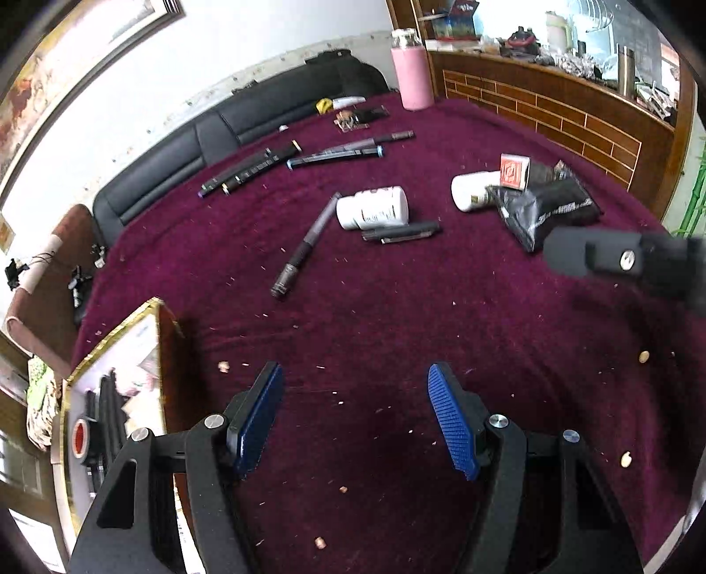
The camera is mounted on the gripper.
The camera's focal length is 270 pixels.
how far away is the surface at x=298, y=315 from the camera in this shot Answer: 21.3 cm.
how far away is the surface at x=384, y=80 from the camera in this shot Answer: 119.0 cm.
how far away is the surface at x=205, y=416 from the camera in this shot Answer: 17.6 cm.
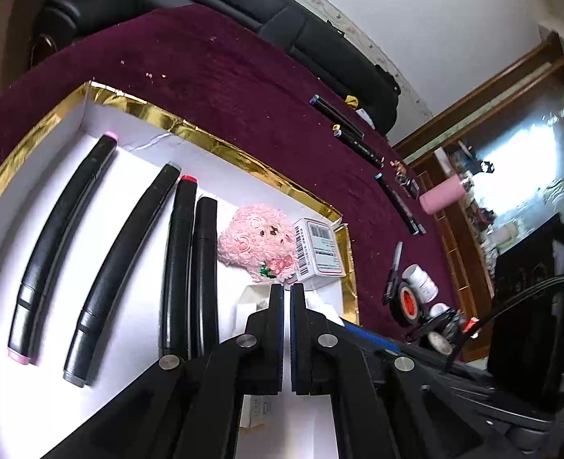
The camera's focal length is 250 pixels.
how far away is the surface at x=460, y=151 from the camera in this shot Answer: 108.3 cm.
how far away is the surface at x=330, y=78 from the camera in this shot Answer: 120.8 cm.
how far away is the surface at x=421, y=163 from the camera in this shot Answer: 138.1 cm.
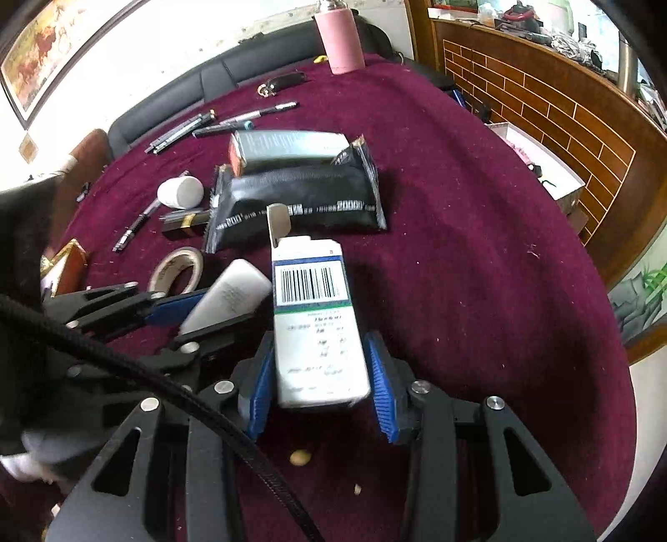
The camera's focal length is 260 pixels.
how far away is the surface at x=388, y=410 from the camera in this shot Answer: 7.4 cm.
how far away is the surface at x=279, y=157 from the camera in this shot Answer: 16.0 cm.
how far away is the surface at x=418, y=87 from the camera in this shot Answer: 27.6 cm.
